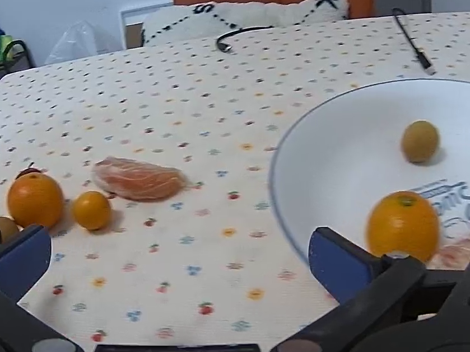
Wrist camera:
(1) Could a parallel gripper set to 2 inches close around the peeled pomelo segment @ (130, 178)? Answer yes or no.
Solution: yes
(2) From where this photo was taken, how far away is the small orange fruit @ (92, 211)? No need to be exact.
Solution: 10 inches
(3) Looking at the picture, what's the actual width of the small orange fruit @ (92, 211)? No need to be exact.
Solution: 1 inch
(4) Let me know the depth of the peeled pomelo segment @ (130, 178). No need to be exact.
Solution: 11 inches
